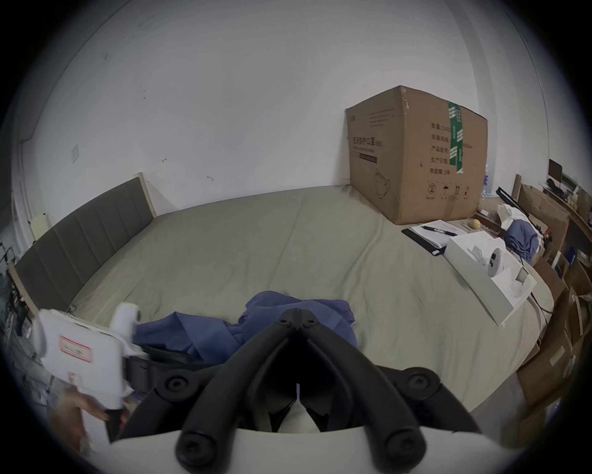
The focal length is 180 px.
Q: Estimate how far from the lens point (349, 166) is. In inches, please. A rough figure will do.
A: 41 in from the camera.
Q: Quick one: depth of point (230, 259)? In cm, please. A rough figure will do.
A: The camera is 51 cm from point (230, 259).
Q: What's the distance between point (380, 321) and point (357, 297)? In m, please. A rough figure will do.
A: Around 0.07 m, point to point.
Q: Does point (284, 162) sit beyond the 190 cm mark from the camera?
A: No
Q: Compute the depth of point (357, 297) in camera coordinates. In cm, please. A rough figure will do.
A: About 34 cm from the camera.
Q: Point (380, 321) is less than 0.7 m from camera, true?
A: Yes
